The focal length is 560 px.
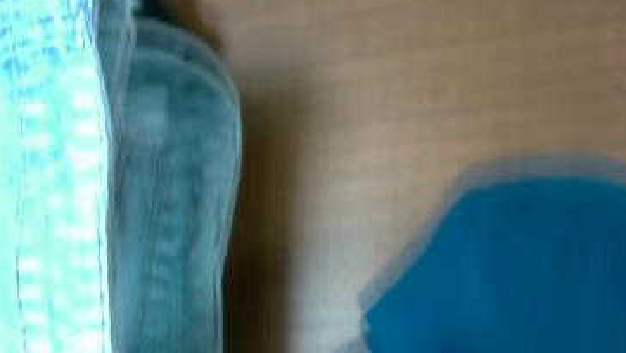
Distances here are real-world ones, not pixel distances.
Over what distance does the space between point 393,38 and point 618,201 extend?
0.130 metres

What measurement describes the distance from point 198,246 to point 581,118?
6.98 inches

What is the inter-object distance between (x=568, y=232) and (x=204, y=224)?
15.7 centimetres

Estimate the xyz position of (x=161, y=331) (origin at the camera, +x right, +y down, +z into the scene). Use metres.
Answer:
(-0.059, 0.062, 0.227)

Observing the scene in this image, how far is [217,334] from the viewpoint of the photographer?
243 millimetres

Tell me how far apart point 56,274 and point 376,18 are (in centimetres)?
18.3

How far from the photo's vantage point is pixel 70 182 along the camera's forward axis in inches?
8.09

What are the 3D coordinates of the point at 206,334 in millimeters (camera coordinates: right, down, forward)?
(-45, 68, 242)

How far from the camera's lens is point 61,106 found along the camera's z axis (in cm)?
20.9

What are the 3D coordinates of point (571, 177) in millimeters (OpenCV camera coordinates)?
(112, 0, 233)

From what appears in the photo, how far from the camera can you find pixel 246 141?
292 millimetres

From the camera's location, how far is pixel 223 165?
0.261 meters

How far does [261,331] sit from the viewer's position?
0.265m

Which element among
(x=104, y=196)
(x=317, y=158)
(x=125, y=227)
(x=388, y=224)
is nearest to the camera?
(x=104, y=196)

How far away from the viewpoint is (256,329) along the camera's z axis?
266mm

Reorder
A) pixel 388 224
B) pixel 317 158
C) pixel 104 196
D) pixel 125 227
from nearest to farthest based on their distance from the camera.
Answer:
pixel 104 196
pixel 125 227
pixel 388 224
pixel 317 158

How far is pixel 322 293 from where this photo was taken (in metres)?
0.259

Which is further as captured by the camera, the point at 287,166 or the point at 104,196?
the point at 287,166

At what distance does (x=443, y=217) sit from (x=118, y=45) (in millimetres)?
146

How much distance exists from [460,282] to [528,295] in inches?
1.15

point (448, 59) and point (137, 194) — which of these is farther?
point (448, 59)

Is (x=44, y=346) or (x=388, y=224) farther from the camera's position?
(x=388, y=224)

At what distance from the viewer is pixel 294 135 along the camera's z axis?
283 millimetres
